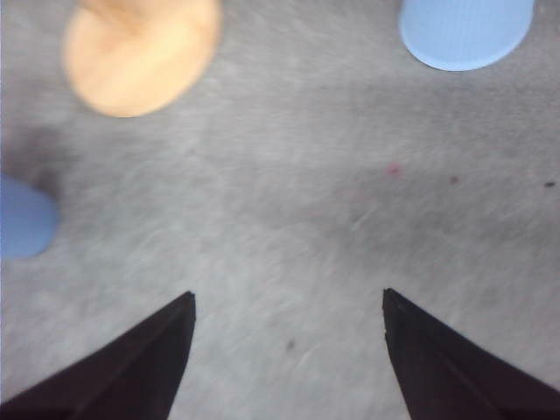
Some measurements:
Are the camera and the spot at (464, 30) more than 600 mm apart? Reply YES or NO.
NO
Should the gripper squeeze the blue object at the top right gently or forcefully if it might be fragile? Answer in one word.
Gently
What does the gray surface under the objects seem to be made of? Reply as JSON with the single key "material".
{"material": "wood"}
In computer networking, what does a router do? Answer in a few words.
Forwards data between networks
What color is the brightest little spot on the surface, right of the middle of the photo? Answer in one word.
Red
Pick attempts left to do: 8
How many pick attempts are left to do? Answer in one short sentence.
There are 8 pick attempts left to do.
